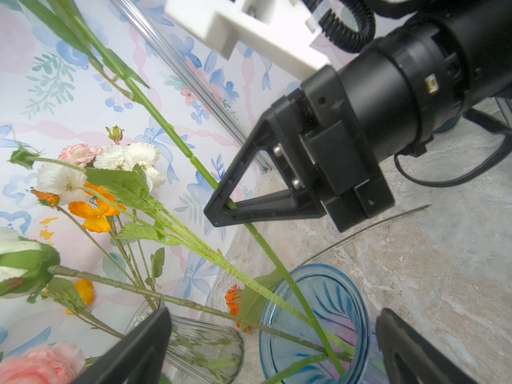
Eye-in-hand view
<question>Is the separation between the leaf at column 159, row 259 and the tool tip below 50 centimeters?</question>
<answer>Yes</answer>
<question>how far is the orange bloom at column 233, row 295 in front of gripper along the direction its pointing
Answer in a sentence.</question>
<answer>Measured along the approach axis, the fingertips are short of the orange bloom at column 233, row 295 by 27.7 centimeters.</answer>
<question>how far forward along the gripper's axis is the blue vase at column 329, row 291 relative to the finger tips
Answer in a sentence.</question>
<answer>The remaining forward travel before the fingers are even with the blue vase at column 329, row 291 is 7.9 centimeters.</answer>
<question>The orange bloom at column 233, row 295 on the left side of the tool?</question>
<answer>Yes</answer>
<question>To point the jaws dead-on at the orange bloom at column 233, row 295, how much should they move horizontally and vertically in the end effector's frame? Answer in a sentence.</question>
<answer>The sideways and vertical offset from the gripper's axis to the orange bloom at column 233, row 295 is 8.9 centimeters to the left and 31.9 centimeters down.</answer>
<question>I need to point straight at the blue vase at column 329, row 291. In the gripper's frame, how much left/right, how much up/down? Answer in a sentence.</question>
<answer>To line the gripper up with the blue vase at column 329, row 291 in its own frame, it should move 5.3 centimeters to the right and 7.7 centimeters down.</answer>
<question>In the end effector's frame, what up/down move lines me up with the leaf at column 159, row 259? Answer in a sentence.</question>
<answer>In the gripper's frame, the vertical correction needed to align with the leaf at column 159, row 259 is 19.4 centimeters down.</answer>
